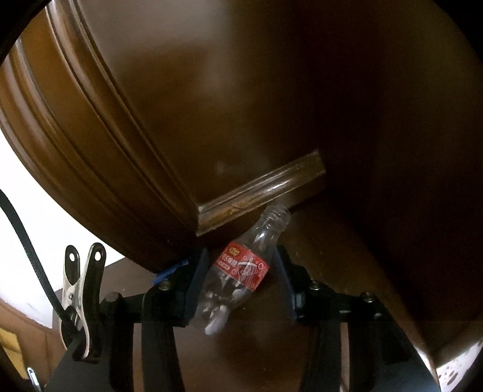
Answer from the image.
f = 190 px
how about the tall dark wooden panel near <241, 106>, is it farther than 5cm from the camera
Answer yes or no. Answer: Yes.
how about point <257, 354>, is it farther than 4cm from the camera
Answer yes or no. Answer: Yes.
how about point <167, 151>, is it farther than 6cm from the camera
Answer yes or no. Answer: Yes.
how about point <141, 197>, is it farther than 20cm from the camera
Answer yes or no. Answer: No.
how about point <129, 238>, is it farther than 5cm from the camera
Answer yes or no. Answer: Yes.
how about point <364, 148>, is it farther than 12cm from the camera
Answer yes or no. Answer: No.
